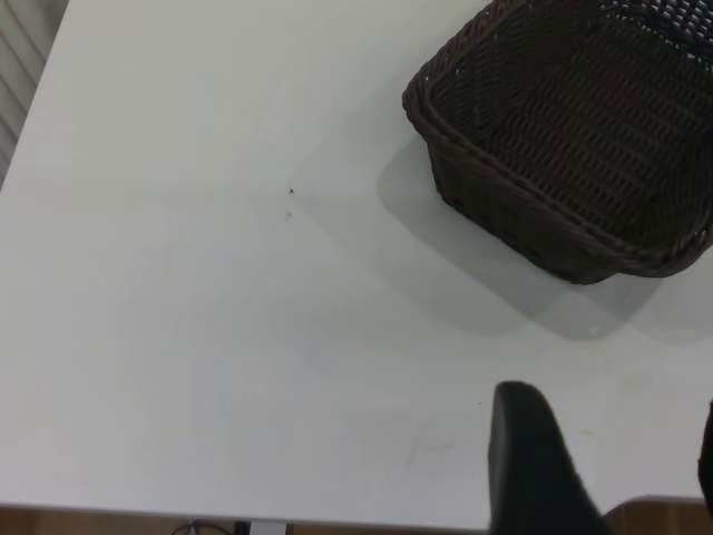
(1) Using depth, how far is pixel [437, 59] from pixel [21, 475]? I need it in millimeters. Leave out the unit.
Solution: 361
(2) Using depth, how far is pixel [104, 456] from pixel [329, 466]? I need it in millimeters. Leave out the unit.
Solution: 136
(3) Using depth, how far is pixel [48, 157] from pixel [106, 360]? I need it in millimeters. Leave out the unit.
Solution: 178
